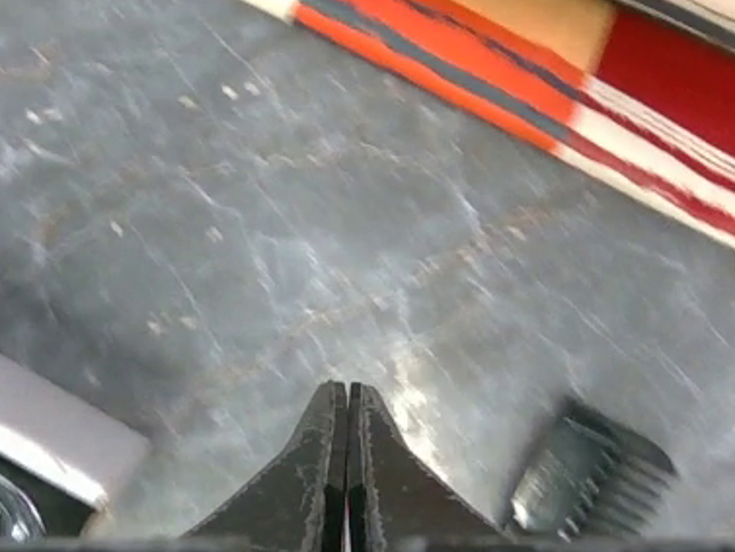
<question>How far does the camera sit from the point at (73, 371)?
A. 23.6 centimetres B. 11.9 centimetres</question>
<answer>A</answer>
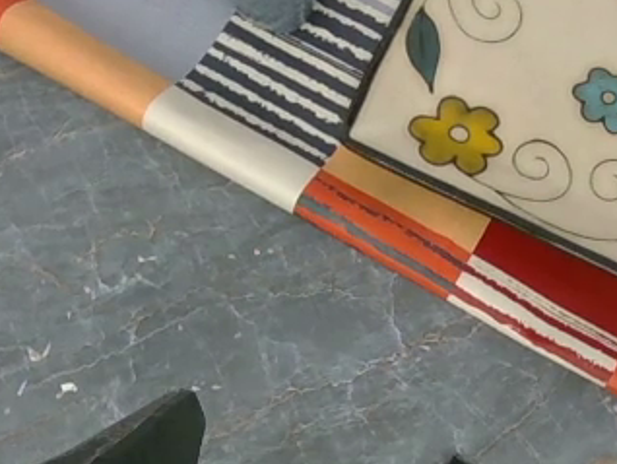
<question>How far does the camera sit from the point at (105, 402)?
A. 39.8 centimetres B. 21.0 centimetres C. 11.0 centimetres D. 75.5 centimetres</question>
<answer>A</answer>
